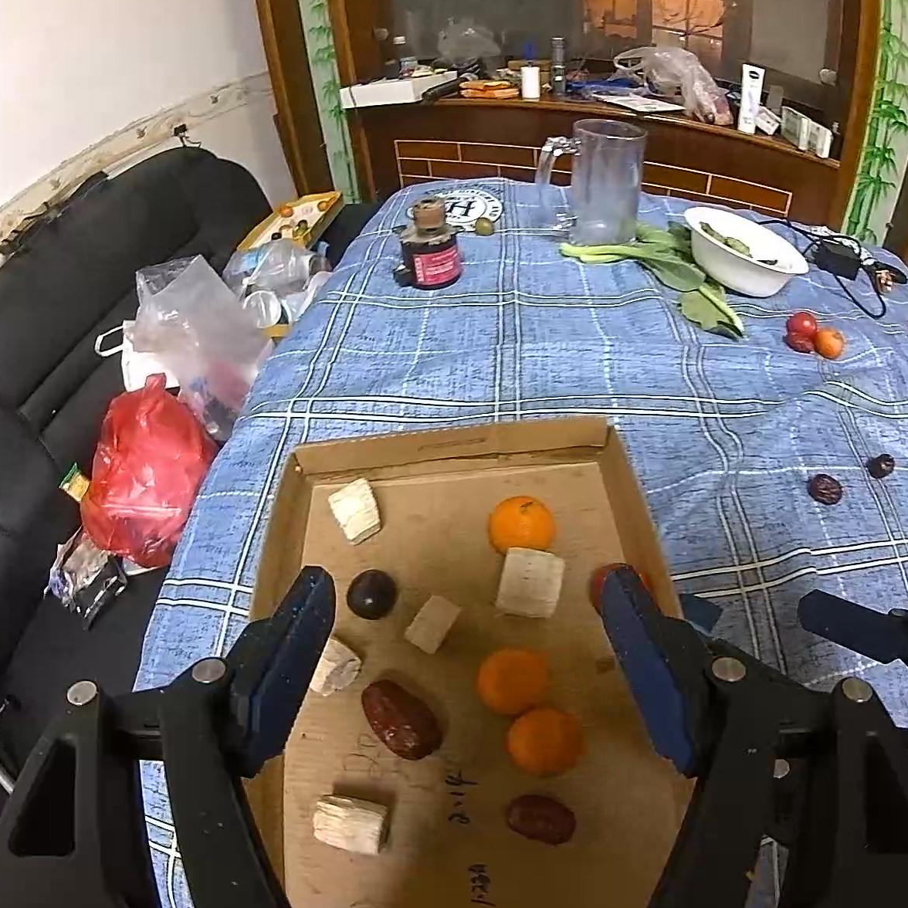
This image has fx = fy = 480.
What's the dark round fruit seen at (370, 594)'s width?
Answer: Around 2.6 centimetres.
Which one is closer up, the dark round fruit seen at (370, 594) or the cardboard box seen at (438, 507)?
Answer: The dark round fruit.
